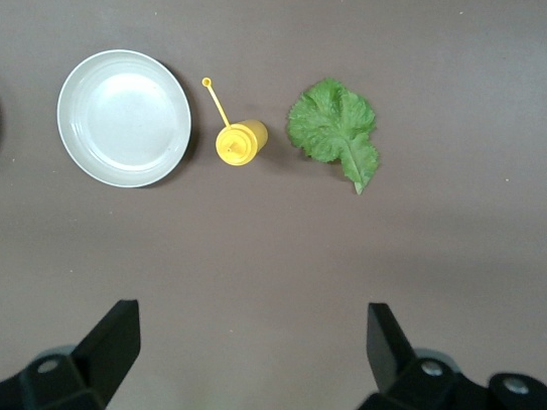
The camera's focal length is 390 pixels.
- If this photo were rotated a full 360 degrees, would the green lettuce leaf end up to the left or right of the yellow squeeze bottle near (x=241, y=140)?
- right
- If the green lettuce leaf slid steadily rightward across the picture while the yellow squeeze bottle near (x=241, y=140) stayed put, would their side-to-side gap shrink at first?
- no
